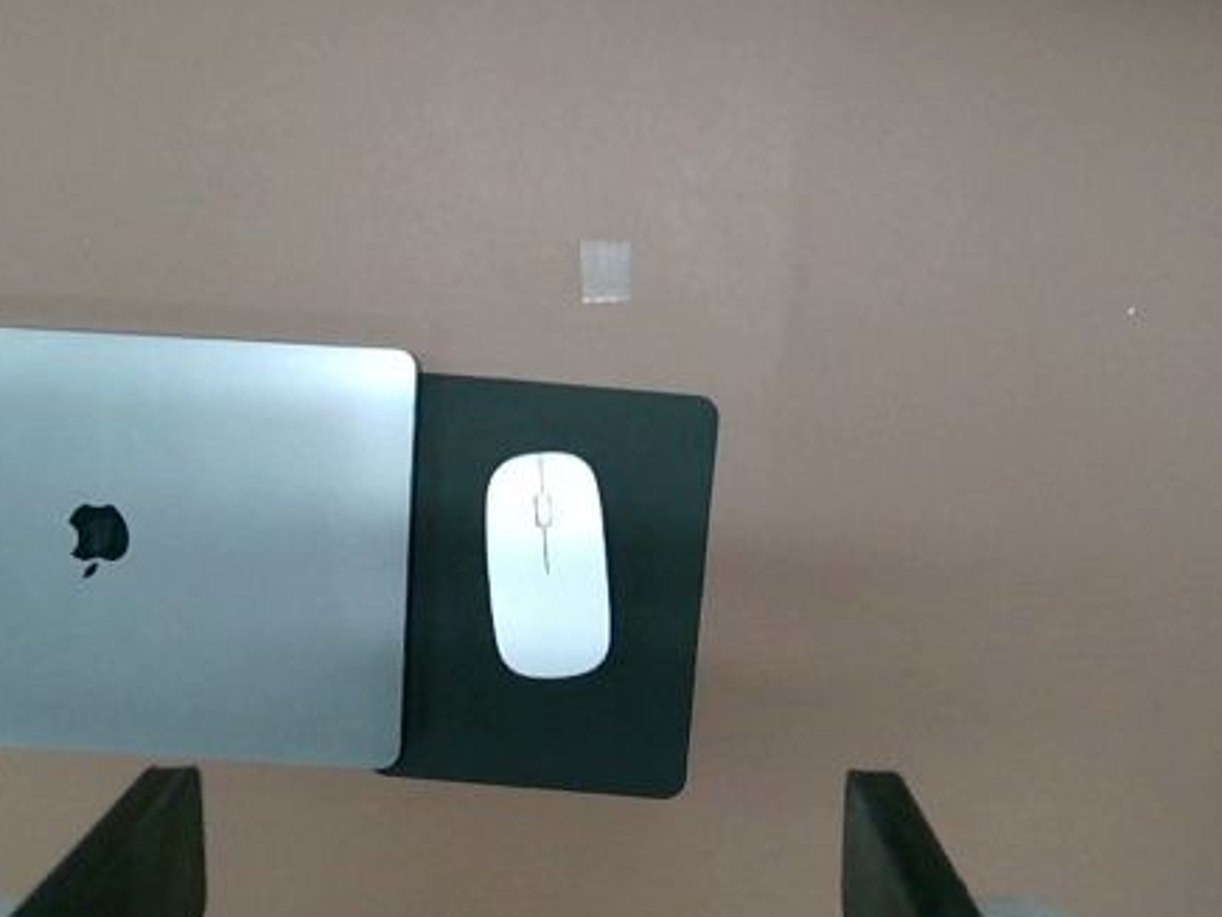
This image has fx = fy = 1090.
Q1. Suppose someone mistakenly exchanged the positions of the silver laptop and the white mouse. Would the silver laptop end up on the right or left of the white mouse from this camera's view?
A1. Right

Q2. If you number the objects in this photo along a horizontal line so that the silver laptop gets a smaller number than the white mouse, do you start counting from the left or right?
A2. Left

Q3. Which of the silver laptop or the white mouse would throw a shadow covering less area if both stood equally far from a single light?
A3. The white mouse

